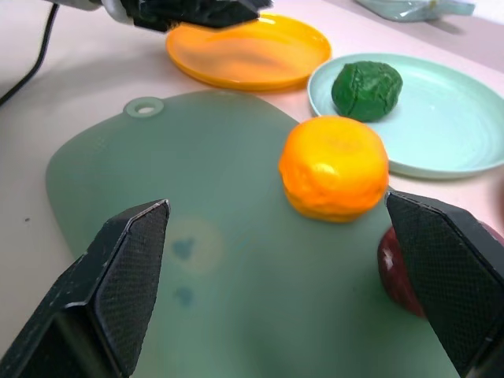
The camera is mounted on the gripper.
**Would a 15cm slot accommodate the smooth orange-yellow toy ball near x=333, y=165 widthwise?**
Yes

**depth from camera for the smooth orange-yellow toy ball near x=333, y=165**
182mm

